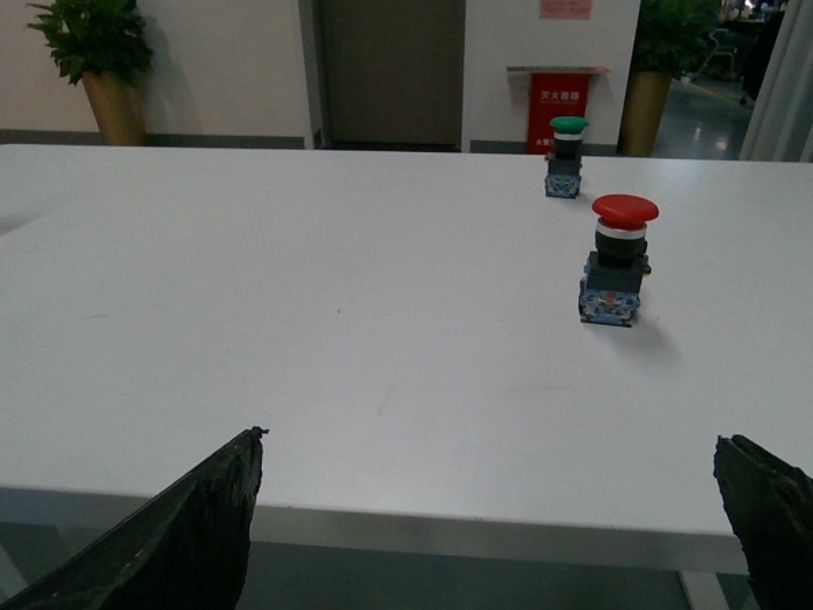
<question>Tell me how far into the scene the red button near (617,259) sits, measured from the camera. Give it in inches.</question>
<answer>13 in</answer>
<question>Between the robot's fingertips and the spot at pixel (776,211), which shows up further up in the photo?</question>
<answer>the spot at pixel (776,211)</answer>
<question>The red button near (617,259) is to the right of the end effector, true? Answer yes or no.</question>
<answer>yes</answer>
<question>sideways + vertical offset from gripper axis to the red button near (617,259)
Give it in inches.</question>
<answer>4 in right, then 2 in down</answer>
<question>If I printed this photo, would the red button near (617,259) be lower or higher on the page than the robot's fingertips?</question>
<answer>higher</answer>
